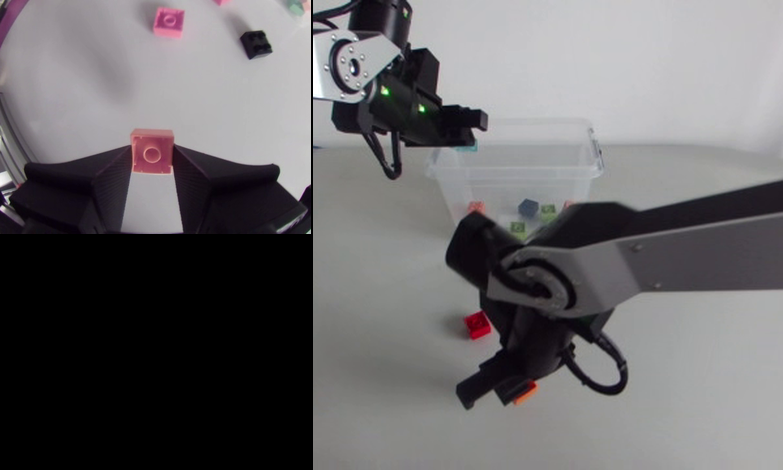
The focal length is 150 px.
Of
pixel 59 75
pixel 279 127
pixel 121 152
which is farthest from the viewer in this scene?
pixel 59 75

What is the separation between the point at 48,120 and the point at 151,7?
0.217m

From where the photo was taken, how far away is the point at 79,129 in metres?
0.172

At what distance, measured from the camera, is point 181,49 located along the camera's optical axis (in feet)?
0.508

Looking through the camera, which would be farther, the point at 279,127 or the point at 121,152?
the point at 279,127

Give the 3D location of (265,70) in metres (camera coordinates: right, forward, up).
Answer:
(0.142, 0.144, 0.057)

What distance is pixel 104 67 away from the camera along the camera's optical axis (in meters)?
0.165

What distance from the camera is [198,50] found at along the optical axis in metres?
0.153

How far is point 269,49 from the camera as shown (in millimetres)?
123

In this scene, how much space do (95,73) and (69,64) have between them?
0.161 ft

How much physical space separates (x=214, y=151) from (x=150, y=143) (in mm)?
89

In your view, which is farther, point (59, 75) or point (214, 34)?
point (59, 75)

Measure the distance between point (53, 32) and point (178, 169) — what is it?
268 mm

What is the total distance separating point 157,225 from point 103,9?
12.52 inches

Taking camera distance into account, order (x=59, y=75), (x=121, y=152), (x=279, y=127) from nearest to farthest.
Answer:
1. (x=121, y=152)
2. (x=279, y=127)
3. (x=59, y=75)

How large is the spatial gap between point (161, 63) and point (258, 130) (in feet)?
0.471

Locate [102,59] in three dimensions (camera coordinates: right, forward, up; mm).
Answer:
(-66, 165, 71)

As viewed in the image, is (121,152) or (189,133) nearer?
(121,152)

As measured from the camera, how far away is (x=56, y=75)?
0.173 m

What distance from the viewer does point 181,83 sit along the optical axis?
0.513 ft

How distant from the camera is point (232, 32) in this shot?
14.7 centimetres

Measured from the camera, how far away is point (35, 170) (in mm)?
39

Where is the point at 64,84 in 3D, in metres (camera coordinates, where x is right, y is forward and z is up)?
(-0.126, 0.172, 0.043)
